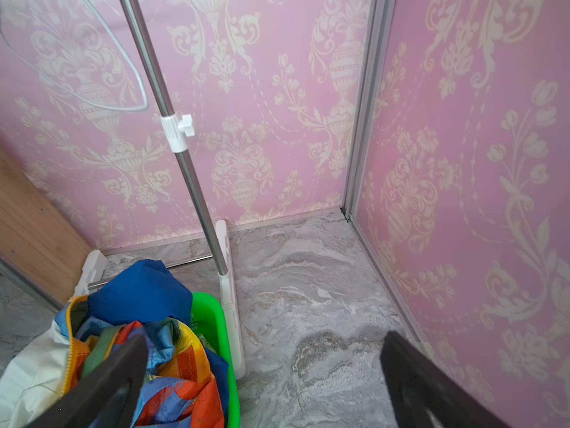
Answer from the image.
Input: Compute the distance along the gripper's forward axis from the finger tips to the green basket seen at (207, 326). Measure in centimeters. Roughly is fine. Say it as you would aloud.
Output: twenty-eight centimetres
Input: What lateral offset separates the green basket from the gripper's fingertips (centimeters)? Roughly is fine. Say it as you would aloud.
Output: eleven centimetres to the left
